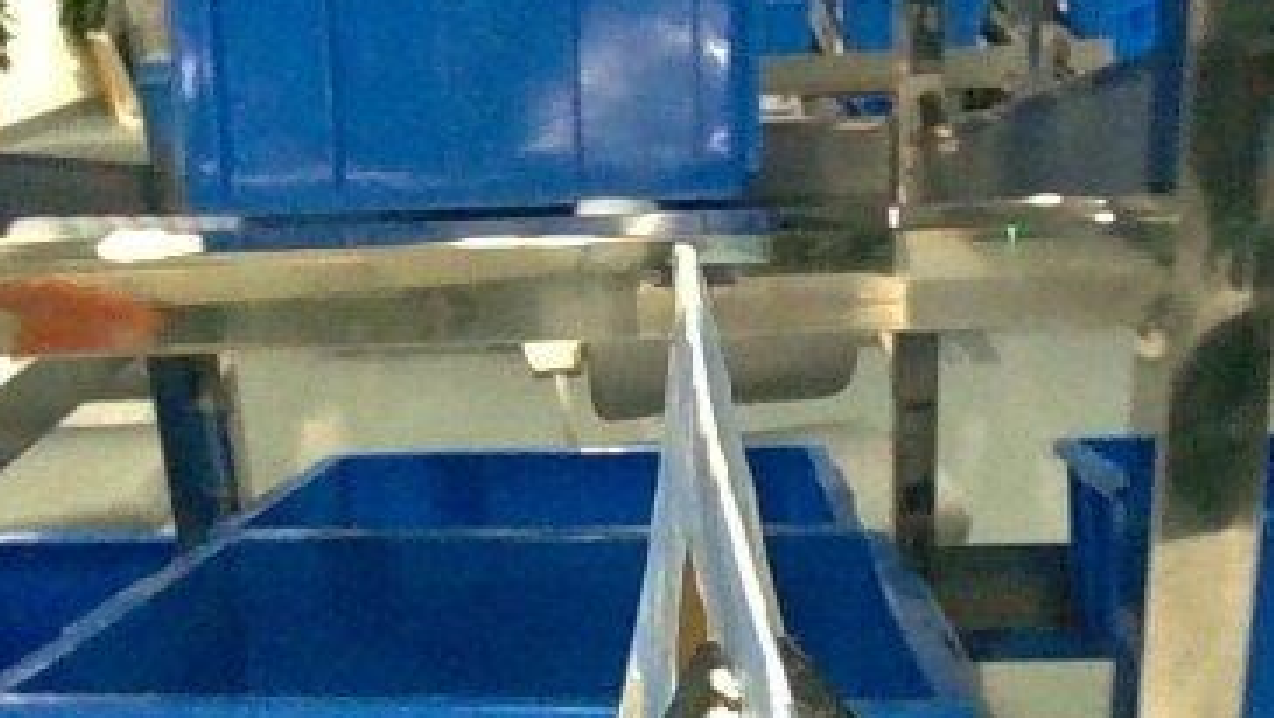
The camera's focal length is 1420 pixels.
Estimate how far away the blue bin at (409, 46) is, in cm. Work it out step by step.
Physical span ≈ 32.3 cm
Edges: (177, 55), (758, 35)
Span in the image = √((758 - 177)² + (55 - 35)²) = 581 px
Depth = focal length × physical span / span in the image = 1420 × 32.3 / 581 = 78.9 cm
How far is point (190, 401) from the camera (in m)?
1.275
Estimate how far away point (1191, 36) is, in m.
0.439
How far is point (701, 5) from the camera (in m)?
0.759
